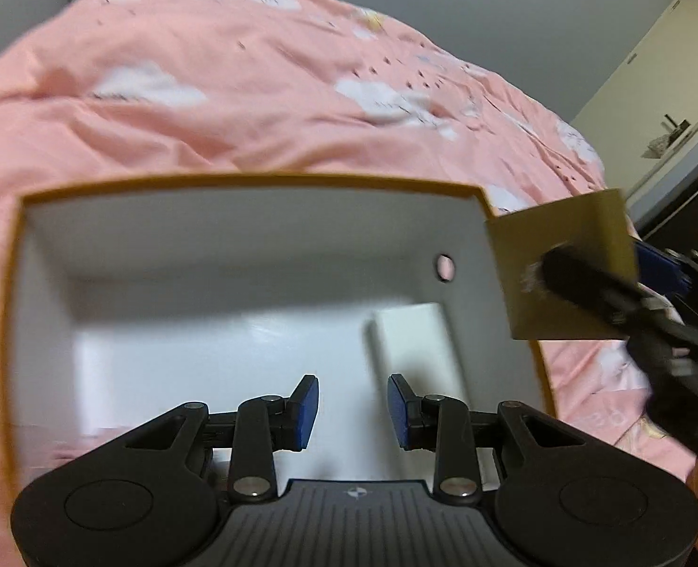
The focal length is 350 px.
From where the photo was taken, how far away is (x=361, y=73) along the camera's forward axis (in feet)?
1.699

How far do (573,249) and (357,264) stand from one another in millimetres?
205

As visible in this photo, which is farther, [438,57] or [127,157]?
[438,57]

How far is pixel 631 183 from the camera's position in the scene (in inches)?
61.72

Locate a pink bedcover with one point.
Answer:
(260, 103)

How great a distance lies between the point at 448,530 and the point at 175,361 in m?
0.234

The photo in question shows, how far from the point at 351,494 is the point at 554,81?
261.8cm

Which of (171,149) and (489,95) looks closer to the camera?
(171,149)

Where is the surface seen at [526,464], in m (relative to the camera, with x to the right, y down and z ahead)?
(0.037, 0.037, 0.059)

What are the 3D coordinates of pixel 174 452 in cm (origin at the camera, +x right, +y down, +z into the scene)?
(-3.9, 3.7, 6.5)

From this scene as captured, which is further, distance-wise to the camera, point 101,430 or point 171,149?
point 171,149

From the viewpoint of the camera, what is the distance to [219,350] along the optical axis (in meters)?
0.246

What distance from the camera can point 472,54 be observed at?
171.2 cm

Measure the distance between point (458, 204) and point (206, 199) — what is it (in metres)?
0.185

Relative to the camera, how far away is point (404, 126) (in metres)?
0.475

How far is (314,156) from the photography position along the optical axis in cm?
36.2

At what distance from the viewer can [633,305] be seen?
95 millimetres

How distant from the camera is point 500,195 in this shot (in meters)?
0.509
